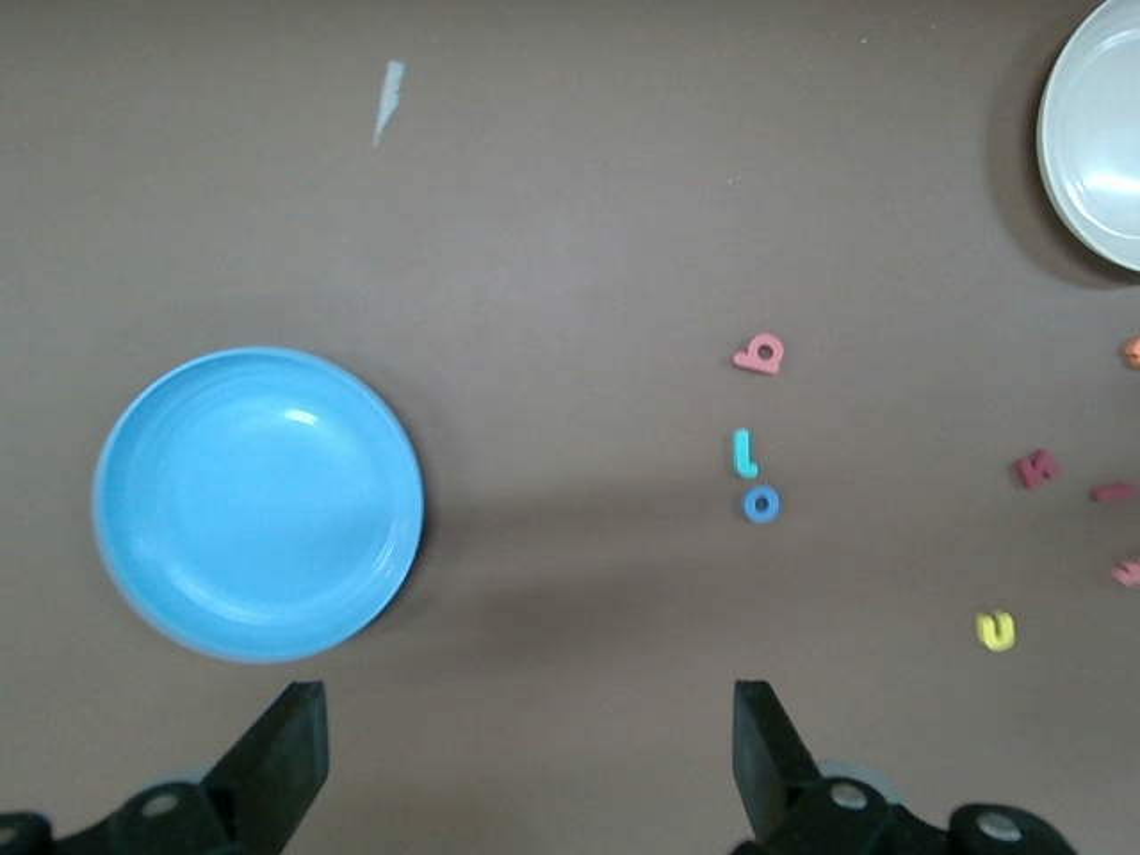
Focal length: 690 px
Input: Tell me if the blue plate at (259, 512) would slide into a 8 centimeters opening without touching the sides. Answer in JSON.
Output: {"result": false}
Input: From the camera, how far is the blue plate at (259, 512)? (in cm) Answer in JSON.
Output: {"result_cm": 44.6}
